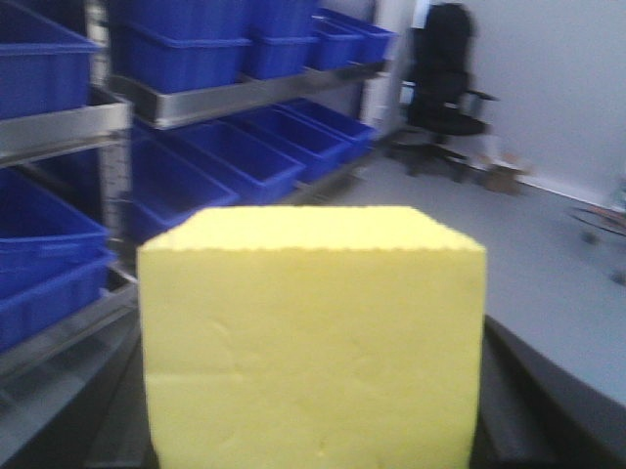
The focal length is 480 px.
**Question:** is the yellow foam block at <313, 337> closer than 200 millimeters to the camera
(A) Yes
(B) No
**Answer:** (A)

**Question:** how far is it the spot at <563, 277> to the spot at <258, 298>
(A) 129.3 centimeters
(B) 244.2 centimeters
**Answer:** (B)

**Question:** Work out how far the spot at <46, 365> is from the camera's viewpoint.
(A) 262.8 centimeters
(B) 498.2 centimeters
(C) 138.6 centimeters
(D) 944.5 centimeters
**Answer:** (C)

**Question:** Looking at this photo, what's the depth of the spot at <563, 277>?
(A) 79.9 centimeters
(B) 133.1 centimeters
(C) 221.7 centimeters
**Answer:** (C)

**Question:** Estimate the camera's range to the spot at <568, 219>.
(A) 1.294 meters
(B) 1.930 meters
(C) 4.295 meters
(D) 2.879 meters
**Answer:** (D)

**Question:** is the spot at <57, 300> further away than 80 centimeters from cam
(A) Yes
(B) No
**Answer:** (A)

